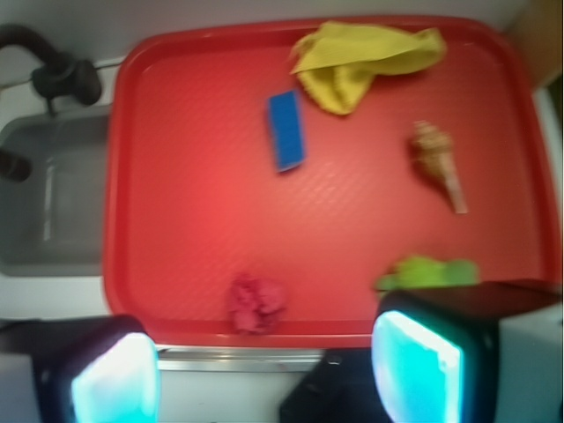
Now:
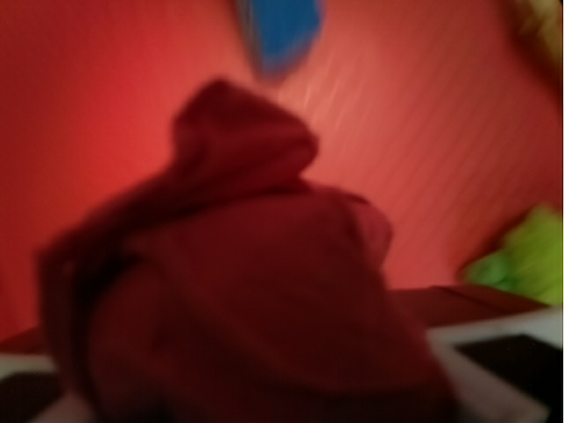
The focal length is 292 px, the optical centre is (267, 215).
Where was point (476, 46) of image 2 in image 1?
[378, 178]
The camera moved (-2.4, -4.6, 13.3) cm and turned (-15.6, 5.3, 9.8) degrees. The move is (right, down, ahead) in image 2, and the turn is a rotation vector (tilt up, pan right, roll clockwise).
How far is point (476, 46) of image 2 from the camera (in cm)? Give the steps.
Match in image 1: (378, 178)
Lens distortion: too large to triangulate
Estimated depth ≈ 10.9 cm
